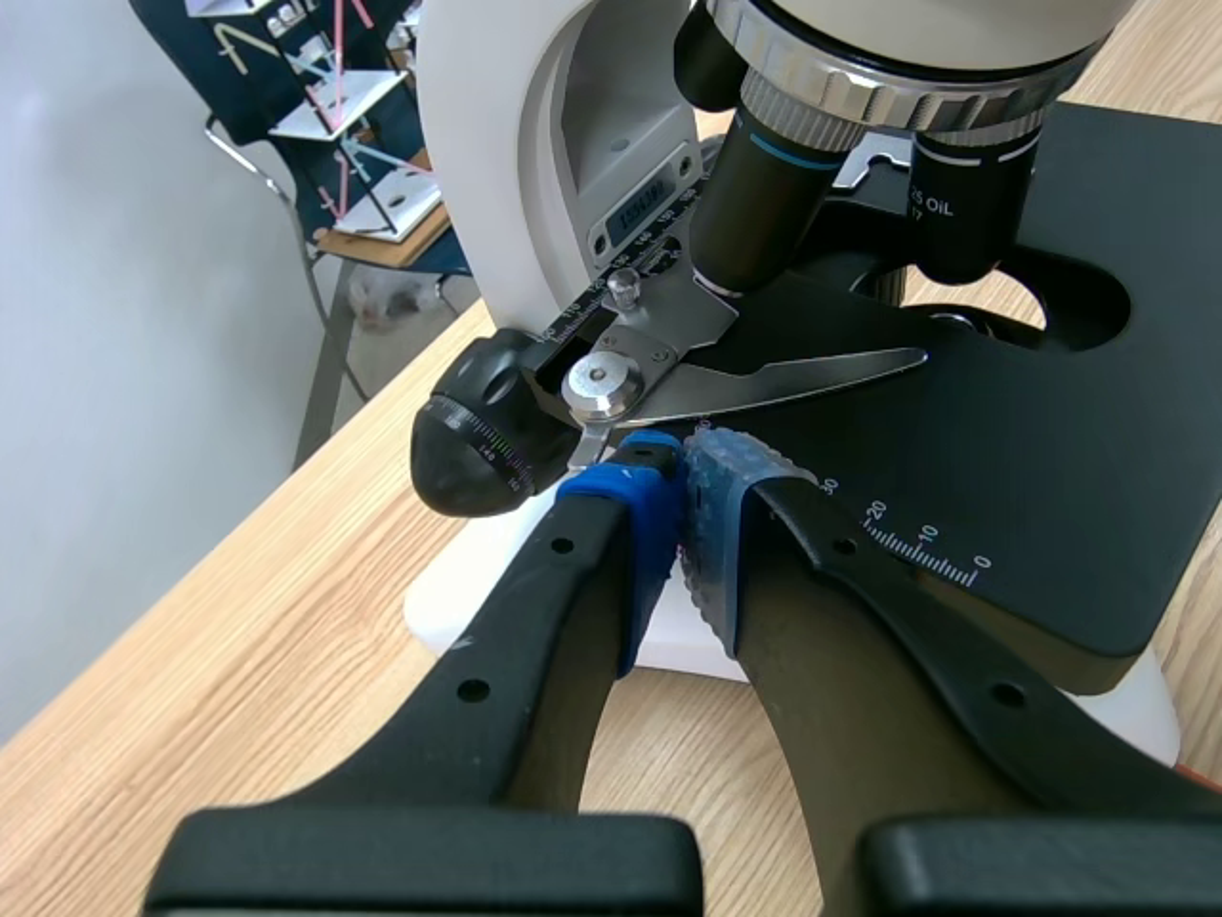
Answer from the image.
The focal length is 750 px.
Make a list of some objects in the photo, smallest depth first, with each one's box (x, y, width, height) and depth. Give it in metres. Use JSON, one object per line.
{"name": "white microscope", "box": [405, 0, 817, 762], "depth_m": 0.191}
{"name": "wooden board", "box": [0, 0, 1222, 917], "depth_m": 0.377}
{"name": "dark blue chair", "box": [130, 0, 340, 298], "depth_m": 1.063}
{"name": "wooden board", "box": [315, 149, 136, 120], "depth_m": 1.069}

